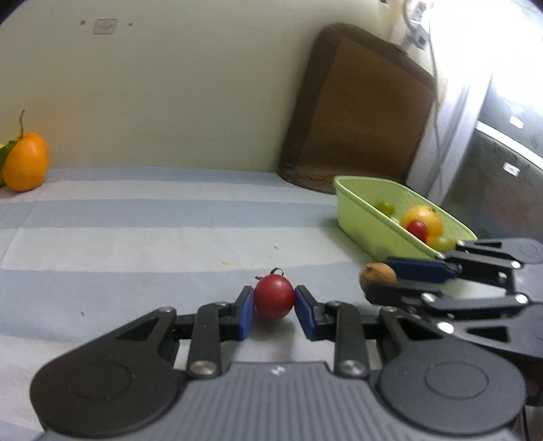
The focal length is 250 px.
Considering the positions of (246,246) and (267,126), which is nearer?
(246,246)

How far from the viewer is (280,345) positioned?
0.15m

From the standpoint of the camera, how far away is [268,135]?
405mm

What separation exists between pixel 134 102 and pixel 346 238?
1.123ft

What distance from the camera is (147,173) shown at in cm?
31.8

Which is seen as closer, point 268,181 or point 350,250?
point 350,250

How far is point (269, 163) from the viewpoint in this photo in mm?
440

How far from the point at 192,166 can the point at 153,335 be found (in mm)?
352

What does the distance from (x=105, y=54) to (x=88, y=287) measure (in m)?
0.31

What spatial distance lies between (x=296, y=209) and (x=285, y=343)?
20.0 centimetres

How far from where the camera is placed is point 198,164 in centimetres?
38.3

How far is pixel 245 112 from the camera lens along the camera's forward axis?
0.36m

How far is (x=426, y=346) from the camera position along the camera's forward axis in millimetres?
61

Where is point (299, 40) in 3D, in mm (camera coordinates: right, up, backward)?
(35, 306, -317)

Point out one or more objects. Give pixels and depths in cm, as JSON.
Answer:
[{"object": "blue-and-white striped cloth", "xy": [136, 237], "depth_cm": 19.8}, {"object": "red cherry tomato", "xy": [274, 296], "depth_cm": 14.4}]

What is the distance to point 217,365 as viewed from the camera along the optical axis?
0.06 meters

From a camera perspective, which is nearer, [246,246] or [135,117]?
[246,246]

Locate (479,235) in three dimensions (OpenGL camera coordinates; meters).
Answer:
(0.507, -0.007, -0.486)
